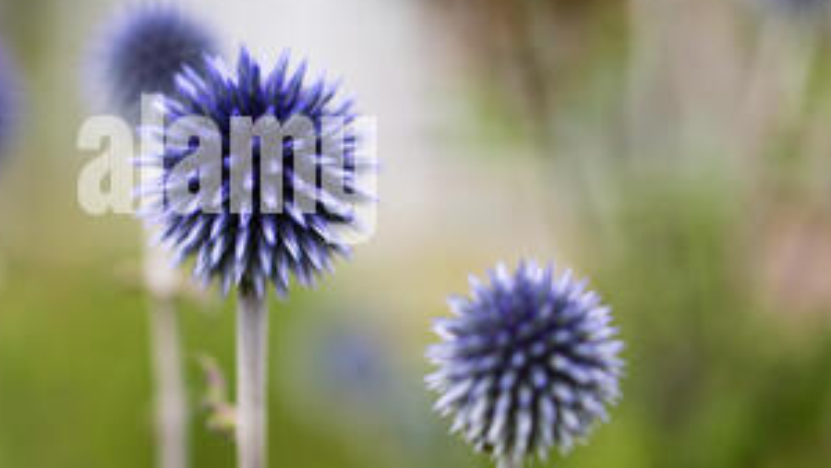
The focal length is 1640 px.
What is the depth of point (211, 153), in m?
0.273
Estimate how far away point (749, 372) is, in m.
0.433
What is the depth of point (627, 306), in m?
0.457
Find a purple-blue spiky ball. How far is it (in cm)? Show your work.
Location: (258, 186)
Endpoints: (242, 51), (281, 294)
Size in pixels = sqrt((281 - 242)^2 + (294 - 51)^2) = 246 px
True size ≈ 4.1 cm
Distance from the camera = focal length * true size / size in pixels = 1640 * 4.1 / 246 = 27.3 cm
